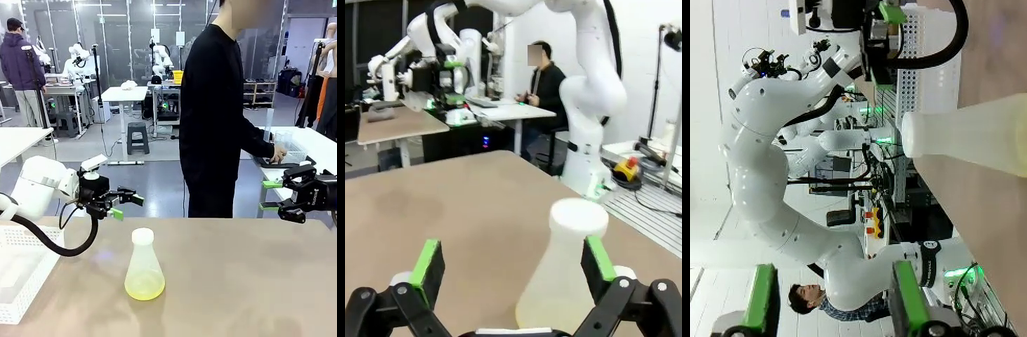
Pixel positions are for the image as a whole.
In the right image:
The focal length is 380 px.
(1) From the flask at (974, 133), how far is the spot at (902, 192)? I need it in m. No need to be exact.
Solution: 1.8
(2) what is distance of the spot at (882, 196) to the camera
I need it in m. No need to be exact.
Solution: 2.3
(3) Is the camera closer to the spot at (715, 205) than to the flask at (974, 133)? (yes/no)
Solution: No.
